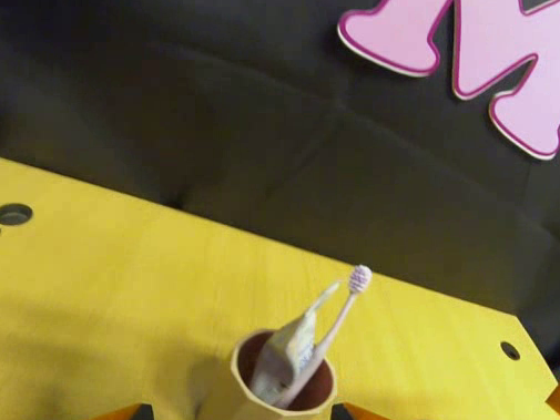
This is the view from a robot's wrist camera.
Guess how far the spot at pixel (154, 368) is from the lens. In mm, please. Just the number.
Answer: 258
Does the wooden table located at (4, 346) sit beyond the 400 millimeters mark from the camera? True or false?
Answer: False
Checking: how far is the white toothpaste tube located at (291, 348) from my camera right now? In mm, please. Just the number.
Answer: 192
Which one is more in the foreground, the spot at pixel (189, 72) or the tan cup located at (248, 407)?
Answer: tan cup located at (248, 407)
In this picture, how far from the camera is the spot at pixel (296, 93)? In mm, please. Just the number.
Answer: 385
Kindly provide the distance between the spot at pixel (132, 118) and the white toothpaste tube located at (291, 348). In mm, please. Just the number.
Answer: 356
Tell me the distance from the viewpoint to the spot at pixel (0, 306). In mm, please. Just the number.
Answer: 237
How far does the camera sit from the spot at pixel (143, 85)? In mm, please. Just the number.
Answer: 372
